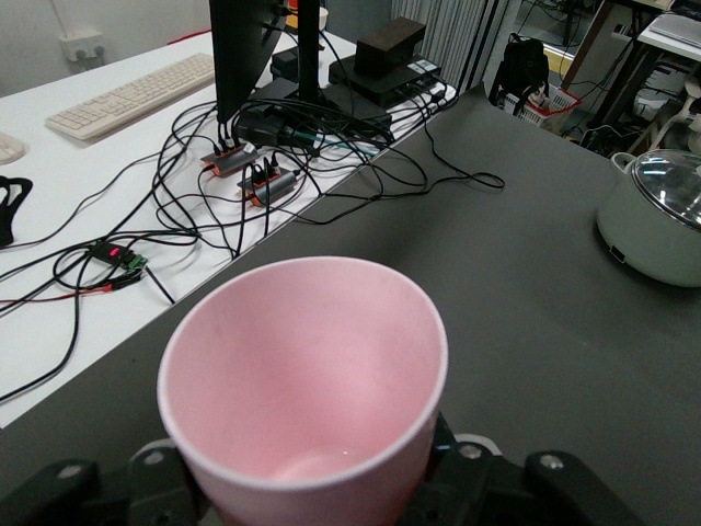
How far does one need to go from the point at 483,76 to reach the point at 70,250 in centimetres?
104.0

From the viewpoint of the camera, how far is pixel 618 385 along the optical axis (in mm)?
624

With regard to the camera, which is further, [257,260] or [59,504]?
[257,260]

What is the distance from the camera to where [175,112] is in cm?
95.7

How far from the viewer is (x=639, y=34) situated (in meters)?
1.777

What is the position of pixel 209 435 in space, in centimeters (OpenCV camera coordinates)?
(-4.4, 5.2, 13.0)

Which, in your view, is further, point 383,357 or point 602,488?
point 383,357

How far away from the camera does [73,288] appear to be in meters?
0.633

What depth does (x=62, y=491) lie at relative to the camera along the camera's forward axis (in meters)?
0.096

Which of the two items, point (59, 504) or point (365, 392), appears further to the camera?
point (365, 392)

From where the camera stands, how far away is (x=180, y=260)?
69.0 centimetres

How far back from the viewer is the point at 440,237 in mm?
785

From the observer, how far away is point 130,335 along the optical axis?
59.2 centimetres

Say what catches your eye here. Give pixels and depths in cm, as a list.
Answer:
- cup (307,362): 15.6 cm

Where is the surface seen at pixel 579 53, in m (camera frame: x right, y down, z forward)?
(1.339, -1.270, 2.492)

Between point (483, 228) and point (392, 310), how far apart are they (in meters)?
0.726

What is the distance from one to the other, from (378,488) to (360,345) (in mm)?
64

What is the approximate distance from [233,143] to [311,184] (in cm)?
17.8
